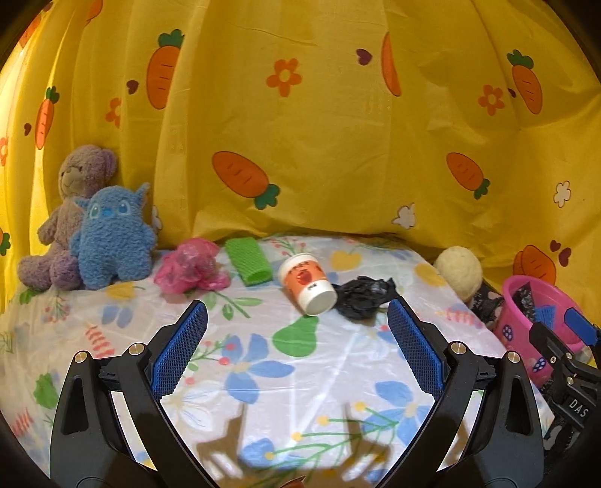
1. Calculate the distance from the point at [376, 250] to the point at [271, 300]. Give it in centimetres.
25.5 cm
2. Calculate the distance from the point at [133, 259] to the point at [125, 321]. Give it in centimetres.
12.9 cm
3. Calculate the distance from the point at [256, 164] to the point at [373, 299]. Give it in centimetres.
35.2 cm
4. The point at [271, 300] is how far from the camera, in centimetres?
36.3 cm
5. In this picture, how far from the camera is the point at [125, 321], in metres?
0.271 m
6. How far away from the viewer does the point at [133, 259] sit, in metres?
0.352 m
